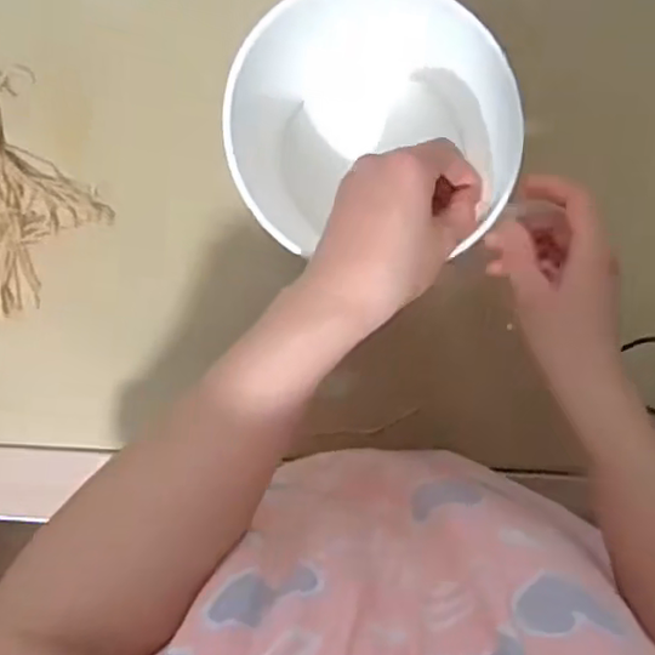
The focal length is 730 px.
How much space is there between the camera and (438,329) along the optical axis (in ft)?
1.841

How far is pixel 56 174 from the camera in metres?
0.559

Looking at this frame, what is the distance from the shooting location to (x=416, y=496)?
1.416ft

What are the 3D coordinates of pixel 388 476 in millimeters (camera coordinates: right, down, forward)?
(42, 94, 466)

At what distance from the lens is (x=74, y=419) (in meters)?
0.579

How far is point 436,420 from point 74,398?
26.7 cm

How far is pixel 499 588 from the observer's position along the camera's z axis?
1.050 feet

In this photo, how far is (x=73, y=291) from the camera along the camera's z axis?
570mm

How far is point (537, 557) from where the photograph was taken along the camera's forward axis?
13.77 inches

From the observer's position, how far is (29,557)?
0.341 meters

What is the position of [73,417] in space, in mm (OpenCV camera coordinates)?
(-178, 66, 579)

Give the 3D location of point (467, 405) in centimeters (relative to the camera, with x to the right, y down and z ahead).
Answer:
(11.2, 6.1, 55.7)

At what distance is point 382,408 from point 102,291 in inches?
8.72

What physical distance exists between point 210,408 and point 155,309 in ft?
0.802

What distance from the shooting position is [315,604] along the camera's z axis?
31.6 cm
